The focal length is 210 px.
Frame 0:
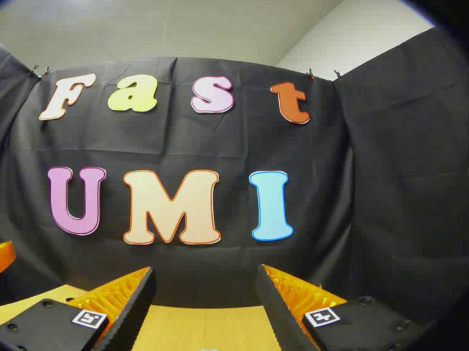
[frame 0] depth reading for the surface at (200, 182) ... 72.3 centimetres.
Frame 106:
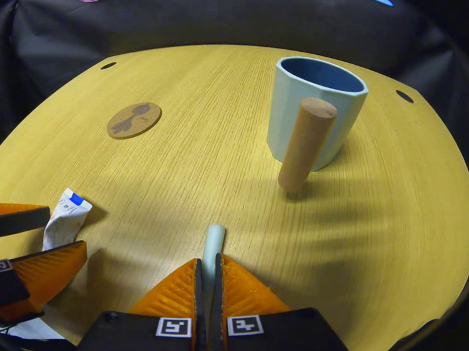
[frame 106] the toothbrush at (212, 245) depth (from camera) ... 14.7 centimetres.
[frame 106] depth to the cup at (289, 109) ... 14.8 centimetres.
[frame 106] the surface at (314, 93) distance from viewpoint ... 12.1 centimetres.
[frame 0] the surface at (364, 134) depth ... 86.4 centimetres.
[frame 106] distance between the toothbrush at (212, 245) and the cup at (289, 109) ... 13.5 centimetres.
